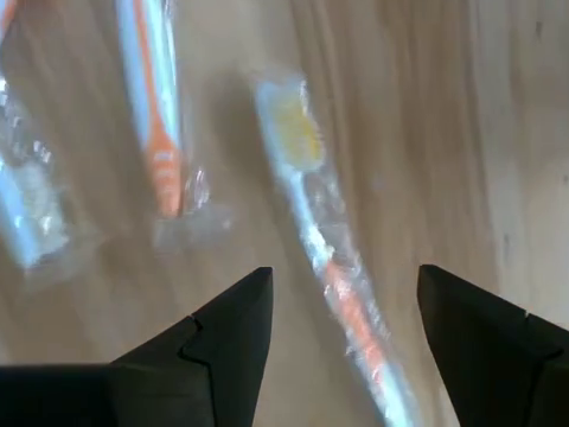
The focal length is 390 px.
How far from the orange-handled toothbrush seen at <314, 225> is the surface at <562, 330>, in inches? Roughly 4 in.
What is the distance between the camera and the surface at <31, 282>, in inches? About 6 in.
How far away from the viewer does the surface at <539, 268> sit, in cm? I'd say 15 cm.
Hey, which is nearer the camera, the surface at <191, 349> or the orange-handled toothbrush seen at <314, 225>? The surface at <191, 349> is closest.
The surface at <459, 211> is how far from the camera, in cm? 14 cm, roughly.
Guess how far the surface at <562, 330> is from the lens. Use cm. I'd say 6 cm.
